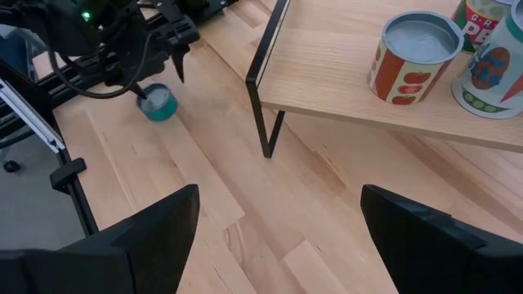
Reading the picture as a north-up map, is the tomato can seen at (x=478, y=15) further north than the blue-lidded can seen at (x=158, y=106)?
Yes.
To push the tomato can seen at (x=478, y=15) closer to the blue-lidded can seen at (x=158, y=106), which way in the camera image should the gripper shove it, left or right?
Left.
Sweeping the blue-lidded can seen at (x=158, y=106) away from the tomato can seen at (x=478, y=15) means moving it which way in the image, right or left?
Left.
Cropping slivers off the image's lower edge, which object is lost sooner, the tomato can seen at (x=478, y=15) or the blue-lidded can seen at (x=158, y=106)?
The blue-lidded can.
